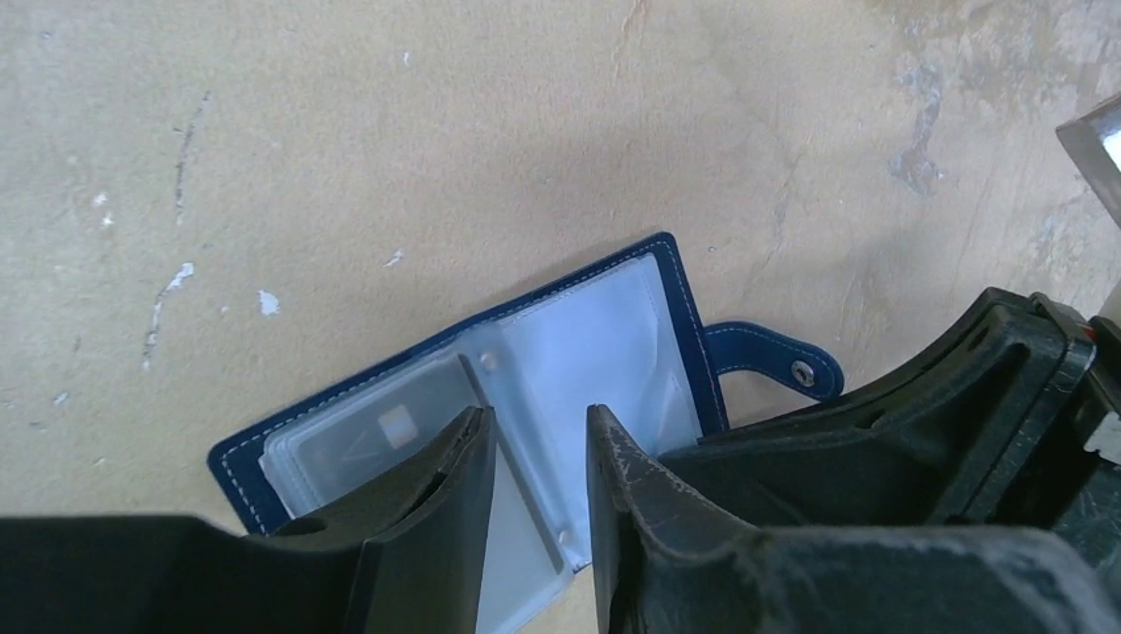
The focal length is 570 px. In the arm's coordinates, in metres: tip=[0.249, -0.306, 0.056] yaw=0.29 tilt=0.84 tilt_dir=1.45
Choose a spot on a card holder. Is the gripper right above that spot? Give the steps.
Card holder: at (583, 332)
Going straight down, the gripper lands at: (496, 391)
Error right in the image: about 0.030 m
Error up in the image: about 0.018 m
Image right, in the arm's axes = (cos(yaw), sin(yaw)) = (cos(0.29), sin(0.29)) = (0.958, 0.286)
Image up, in the arm's axes = (-sin(yaw), cos(yaw)) = (-0.286, 0.958)
Move = error right * image right + error up * image up = 0.030 * (0.958, 0.286) + 0.018 * (-0.286, 0.958) = (0.024, 0.026) m
New position = tip + move = (0.249, -0.306) + (0.024, 0.026) = (0.273, -0.280) m
Distance to move = sqrt(0.024^2 + 0.026^2) = 0.035 m
Lined up (within 0.02 m)? 0.035 >= 0.02, so no
